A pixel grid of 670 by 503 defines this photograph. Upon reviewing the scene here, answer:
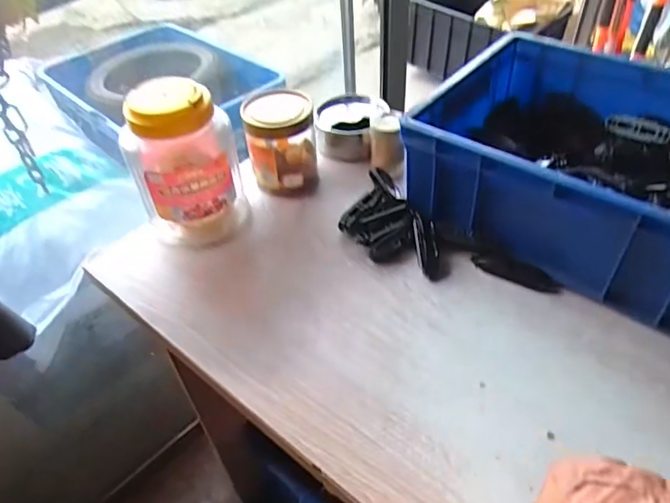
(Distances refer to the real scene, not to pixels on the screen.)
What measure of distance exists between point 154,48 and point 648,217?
4.363ft

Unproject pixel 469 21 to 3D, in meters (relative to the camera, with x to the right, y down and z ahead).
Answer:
(0.571, -0.971, 2.146)

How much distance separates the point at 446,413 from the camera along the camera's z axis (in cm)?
43.1

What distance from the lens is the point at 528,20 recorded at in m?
2.071

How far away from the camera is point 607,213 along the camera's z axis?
17.08 inches

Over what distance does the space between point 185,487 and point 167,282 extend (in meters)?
0.778

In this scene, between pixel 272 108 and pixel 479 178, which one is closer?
pixel 479 178

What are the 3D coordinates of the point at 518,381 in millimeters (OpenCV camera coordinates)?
(163, 116, 451)

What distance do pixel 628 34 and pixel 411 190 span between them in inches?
66.59

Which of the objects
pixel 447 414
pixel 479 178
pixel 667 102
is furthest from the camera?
pixel 667 102

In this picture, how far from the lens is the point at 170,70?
1283 mm

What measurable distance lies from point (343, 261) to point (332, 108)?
0.823 ft

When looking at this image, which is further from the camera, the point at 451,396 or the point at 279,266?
the point at 279,266

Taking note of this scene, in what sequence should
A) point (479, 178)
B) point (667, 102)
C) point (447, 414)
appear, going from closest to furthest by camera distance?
point (447, 414), point (479, 178), point (667, 102)

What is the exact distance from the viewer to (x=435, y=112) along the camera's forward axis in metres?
0.563

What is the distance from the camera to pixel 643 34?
156.7 cm

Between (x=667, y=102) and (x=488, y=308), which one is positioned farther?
(x=667, y=102)

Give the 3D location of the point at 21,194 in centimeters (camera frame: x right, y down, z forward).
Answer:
(-63.7, -11.5, 103.1)

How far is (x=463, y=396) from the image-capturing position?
44.3cm

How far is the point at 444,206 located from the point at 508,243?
0.261 ft

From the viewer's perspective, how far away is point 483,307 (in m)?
0.511

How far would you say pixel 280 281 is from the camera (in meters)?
0.556

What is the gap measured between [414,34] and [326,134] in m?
1.784
